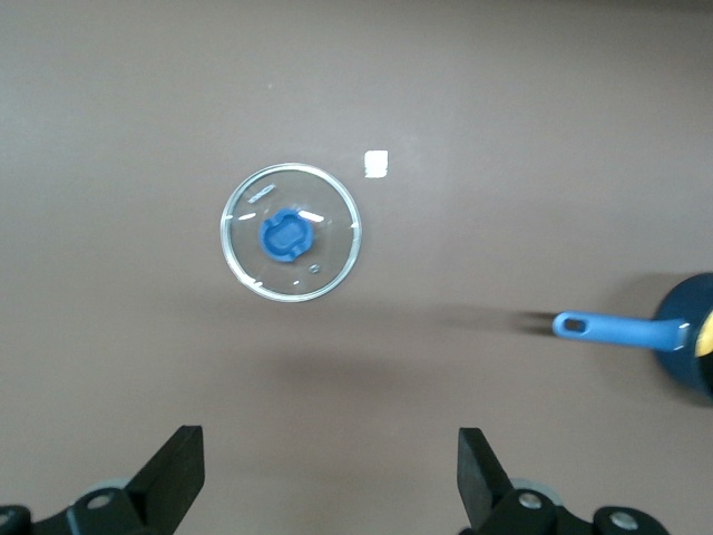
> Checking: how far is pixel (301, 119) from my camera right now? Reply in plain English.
Approximately 0.530m.
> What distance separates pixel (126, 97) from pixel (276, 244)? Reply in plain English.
I get 0.265m.
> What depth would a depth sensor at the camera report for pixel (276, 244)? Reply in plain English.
Approximately 0.497m.
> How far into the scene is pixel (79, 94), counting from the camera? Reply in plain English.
Roughly 0.523m from the viewpoint.
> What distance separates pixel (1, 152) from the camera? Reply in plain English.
It's roughly 0.530m from the lens.
